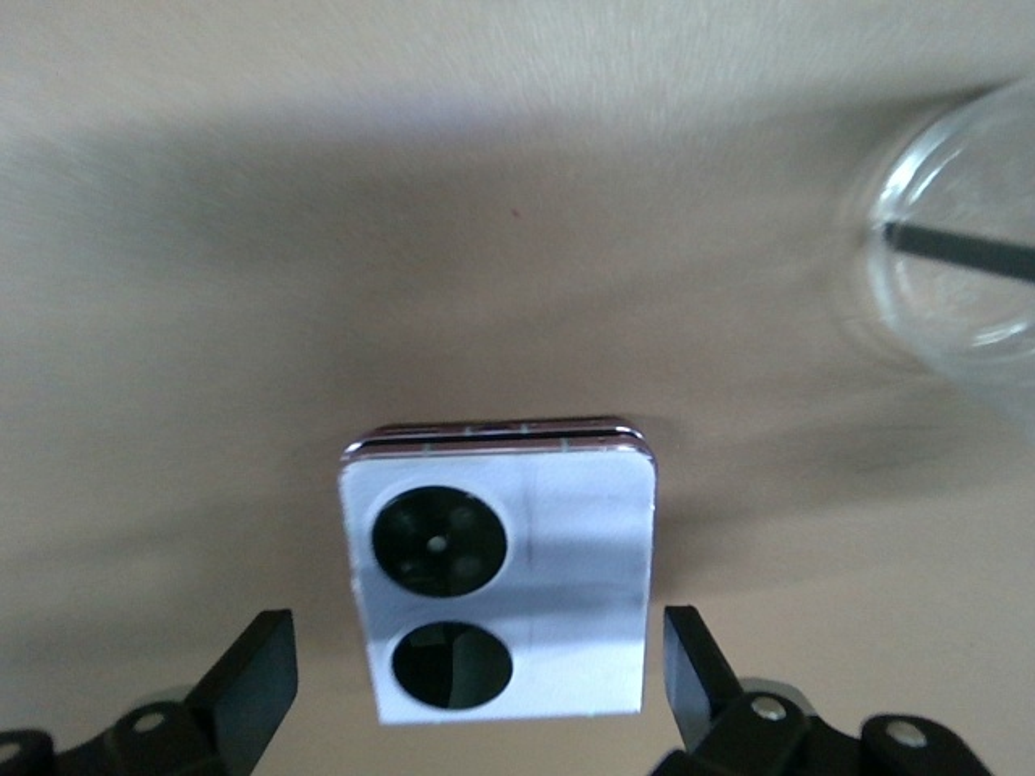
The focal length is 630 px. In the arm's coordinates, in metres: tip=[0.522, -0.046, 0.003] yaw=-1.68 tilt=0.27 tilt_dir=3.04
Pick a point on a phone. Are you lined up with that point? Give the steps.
Phone: at (498, 571)
Spot straight below the gripper: (480, 618)
Offset right in the image ≈ 0.006 m
Offset up in the image ≈ 0.020 m
Image right, in the arm's axes = (cos(yaw), sin(yaw)) = (cos(-1.68), sin(-1.68)) = (-0.109, -0.994)
Image up, in the arm's axes = (-sin(yaw), cos(yaw)) = (0.994, -0.109)
Move = offset right × image right + offset up × image up = 0.006 × (-0.109, -0.994) + 0.020 × (0.994, -0.109) = (0.019, -0.008) m
New position = tip + move = (0.522, -0.046) + (0.019, -0.008) = (0.541, -0.054) m
Length of the move = √(0.019² + (-0.008)²) = 0.021 m
Lined up (within 0.02 m)? 0.021 ≥ 0.02, so no
